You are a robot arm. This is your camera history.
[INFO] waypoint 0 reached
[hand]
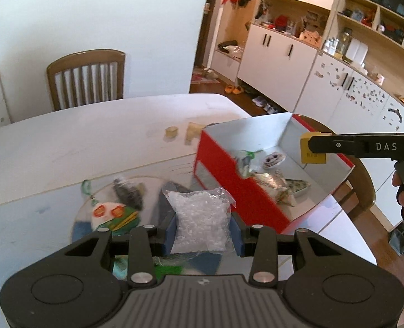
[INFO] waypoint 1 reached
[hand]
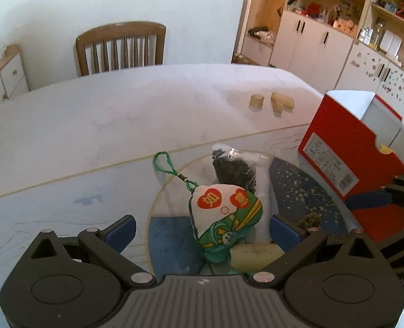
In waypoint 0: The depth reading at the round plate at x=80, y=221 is 294 millimeters.
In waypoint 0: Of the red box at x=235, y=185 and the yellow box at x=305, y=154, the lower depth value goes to the yellow box.
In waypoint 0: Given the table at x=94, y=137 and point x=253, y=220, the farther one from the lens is the table at x=94, y=137.
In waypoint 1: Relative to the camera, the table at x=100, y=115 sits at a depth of 309 millimeters.
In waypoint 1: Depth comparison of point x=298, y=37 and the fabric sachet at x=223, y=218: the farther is point x=298, y=37.
